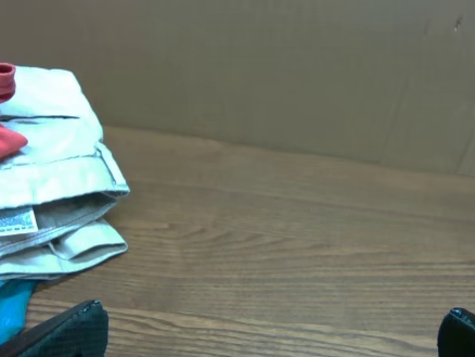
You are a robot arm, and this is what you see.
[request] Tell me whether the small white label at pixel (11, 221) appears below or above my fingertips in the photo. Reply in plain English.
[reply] The small white label at pixel (11, 221) appears above the fingertips in the photo.
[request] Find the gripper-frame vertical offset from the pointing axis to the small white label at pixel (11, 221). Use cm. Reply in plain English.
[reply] The up/down move of the end effector in its own frame that lines it up with the small white label at pixel (11, 221) is 5.7 cm down.
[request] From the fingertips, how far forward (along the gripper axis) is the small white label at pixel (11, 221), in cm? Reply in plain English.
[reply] Depth-wise, along the approach, the small white label at pixel (11, 221) lies in front of the fingers by 15.0 cm.
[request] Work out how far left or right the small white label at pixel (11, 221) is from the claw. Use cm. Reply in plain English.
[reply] Centering the tool tip on the small white label at pixel (11, 221) calls for a sideways translation of 19.4 cm to the left.
